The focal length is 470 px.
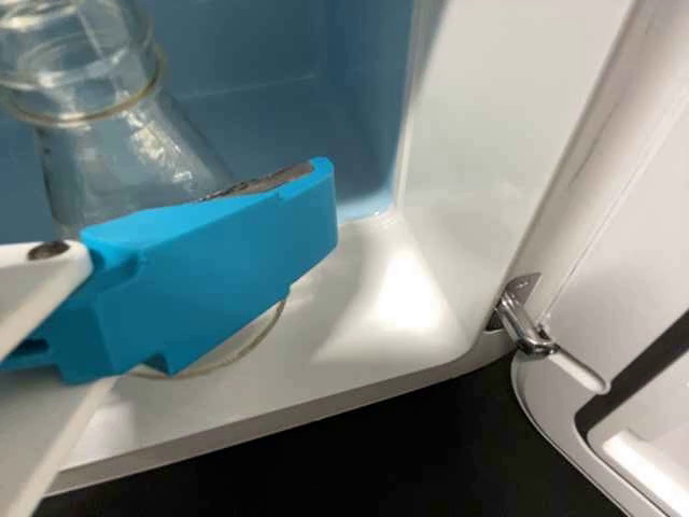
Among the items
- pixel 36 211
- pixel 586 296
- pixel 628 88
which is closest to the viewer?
pixel 628 88

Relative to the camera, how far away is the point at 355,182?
224 mm

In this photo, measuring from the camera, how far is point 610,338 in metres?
0.131

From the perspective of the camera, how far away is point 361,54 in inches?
8.44

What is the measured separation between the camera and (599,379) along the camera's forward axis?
5.55 inches

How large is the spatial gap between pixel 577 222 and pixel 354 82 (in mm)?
141

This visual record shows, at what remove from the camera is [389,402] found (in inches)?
7.46

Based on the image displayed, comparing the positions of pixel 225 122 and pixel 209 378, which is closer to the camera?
pixel 209 378

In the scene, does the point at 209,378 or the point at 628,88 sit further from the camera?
the point at 209,378

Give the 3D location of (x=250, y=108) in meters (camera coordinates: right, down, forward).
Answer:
(-0.049, -0.083, 0.257)

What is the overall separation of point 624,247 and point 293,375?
112 mm

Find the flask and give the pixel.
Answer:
(97, 162)

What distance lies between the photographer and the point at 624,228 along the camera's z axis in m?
0.115

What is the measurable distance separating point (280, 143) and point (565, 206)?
6.13 inches

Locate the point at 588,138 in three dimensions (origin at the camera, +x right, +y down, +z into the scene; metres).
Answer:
(0.057, -0.028, 0.108)

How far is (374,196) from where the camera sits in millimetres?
218

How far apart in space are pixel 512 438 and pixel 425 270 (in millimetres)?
73

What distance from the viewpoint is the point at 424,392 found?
19.3 centimetres
